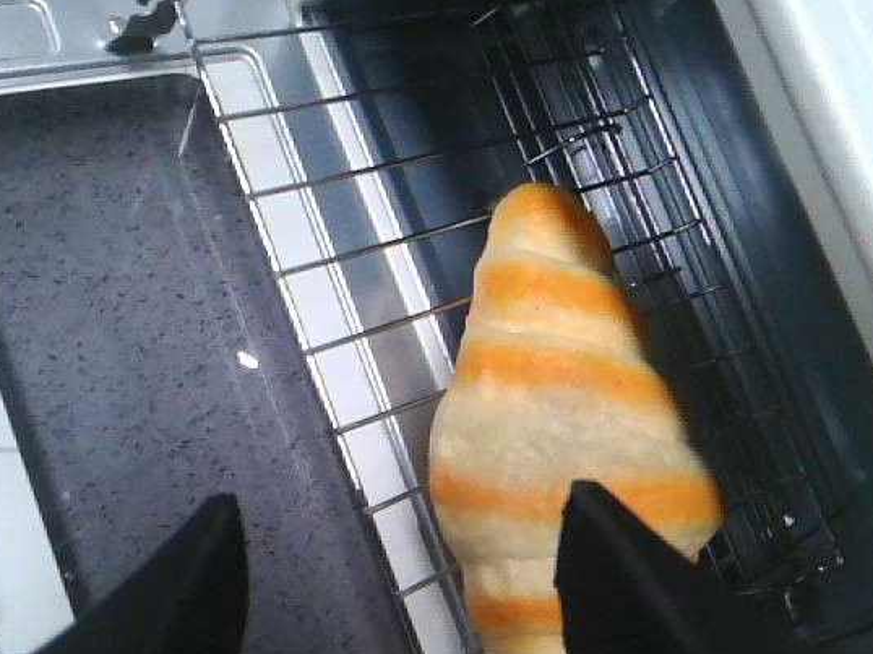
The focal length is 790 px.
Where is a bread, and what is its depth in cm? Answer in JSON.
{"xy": [554, 401], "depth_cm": 21.3}
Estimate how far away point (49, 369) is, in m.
0.245
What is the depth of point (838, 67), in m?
0.149
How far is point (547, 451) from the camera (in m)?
0.209
